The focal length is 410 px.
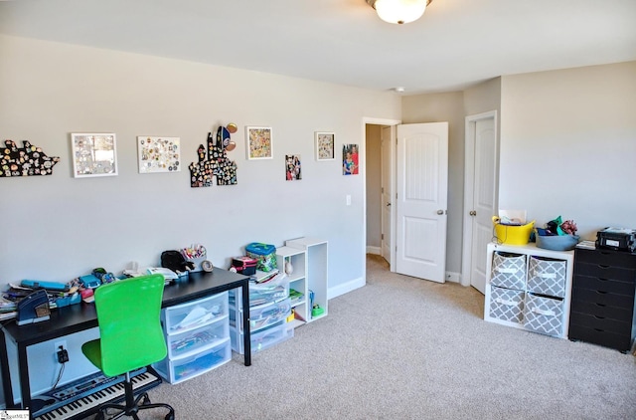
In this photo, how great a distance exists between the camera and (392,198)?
5559mm

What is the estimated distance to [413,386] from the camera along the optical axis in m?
2.87

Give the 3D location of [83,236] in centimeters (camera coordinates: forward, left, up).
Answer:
(281, 160, -18)

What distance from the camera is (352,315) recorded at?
13.6ft

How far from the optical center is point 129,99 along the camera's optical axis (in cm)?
296

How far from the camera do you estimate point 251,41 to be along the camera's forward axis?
2.75 meters

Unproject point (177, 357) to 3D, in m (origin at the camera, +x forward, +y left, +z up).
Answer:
(2.90, 0.99, -1.04)

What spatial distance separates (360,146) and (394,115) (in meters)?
0.79

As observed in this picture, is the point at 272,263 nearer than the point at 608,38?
No

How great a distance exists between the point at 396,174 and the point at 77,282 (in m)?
3.90

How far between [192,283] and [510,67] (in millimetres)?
3261

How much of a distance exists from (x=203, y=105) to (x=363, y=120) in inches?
81.6

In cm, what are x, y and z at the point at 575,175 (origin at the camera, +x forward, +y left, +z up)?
(382, -239, 32)

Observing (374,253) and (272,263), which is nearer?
(272,263)

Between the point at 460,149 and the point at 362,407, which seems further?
the point at 460,149

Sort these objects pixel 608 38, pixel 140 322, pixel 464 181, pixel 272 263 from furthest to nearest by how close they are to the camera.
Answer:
pixel 464 181 → pixel 272 263 → pixel 608 38 → pixel 140 322

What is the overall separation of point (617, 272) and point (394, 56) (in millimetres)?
2472

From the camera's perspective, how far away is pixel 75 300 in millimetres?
2592

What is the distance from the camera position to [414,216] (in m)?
5.30

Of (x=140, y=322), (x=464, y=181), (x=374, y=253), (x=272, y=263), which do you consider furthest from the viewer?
(x=374, y=253)

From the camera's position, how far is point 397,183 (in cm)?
543

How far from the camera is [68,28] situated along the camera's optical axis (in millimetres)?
2385

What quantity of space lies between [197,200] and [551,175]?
329cm
